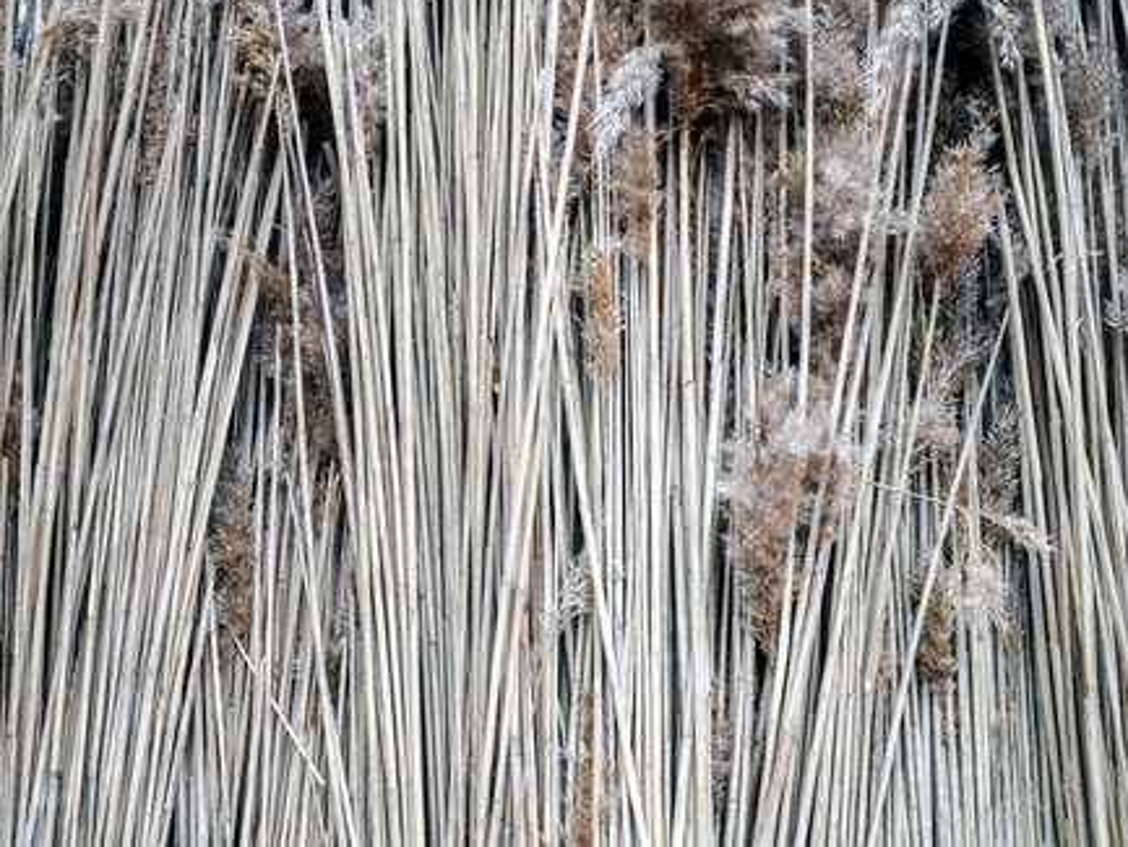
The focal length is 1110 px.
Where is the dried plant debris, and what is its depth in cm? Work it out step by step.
Position in the image: (782, 496)
Endpoints: (754, 634), (795, 376)
Span in the image = √((795 − 754)² + (634 − 376)²) = 261 px
Actual span ≈ 18.0 cm
Distance from the camera = focal length × actual span / span in the image = 1110 × 18.0 / 261 = 76.6 cm
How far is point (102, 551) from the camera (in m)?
0.808
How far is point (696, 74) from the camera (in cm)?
83.2
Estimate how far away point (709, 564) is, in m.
0.798
